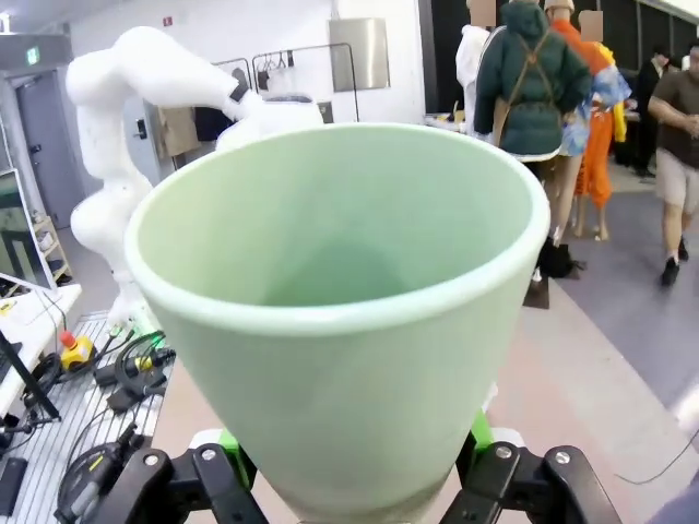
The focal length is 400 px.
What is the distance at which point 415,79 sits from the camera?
3.627 m

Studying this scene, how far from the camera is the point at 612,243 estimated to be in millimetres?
2476

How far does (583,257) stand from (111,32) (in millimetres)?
4566

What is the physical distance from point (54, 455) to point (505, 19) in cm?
221.4

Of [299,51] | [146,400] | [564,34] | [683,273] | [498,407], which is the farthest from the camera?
[299,51]

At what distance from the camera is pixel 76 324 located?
0.979 m

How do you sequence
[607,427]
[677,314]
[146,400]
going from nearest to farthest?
1. [146,400]
2. [607,427]
3. [677,314]

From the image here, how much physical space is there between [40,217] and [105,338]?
2489 mm

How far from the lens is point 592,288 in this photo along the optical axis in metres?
2.070

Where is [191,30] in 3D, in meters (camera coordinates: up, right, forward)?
(2.313, -1.543, 3.051)

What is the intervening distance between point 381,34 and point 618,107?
231.6 centimetres

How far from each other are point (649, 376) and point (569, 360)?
0.424 m

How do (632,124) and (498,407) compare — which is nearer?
(498,407)

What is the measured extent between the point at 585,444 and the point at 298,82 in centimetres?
379.0

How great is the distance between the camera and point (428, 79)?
11.955ft

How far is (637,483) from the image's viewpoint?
104.0 cm

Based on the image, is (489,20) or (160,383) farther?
(489,20)

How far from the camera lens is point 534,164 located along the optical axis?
1851 millimetres

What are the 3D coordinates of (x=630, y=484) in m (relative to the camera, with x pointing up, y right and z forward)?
(-0.773, 1.013, 1.047)

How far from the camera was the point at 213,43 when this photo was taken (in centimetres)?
315.8

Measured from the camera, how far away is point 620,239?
8.231 ft

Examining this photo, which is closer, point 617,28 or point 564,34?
point 564,34

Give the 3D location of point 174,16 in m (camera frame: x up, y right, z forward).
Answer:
(2.447, -1.716, 2.948)
